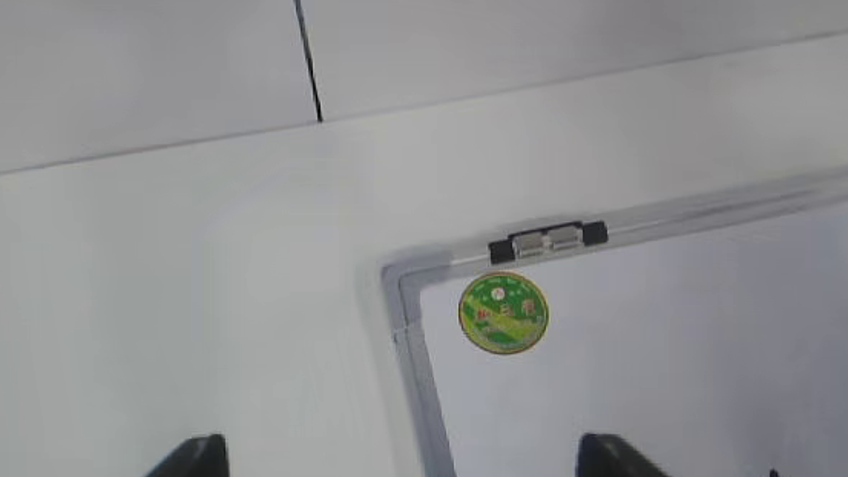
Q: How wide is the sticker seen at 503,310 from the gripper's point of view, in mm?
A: Around 53 millimetres across.
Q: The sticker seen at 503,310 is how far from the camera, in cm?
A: The sticker seen at 503,310 sits about 45.4 centimetres away.
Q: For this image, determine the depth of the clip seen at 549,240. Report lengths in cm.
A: I'd estimate 46.8 centimetres.
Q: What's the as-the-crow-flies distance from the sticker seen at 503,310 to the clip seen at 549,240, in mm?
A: Roughly 55 millimetres in a straight line.
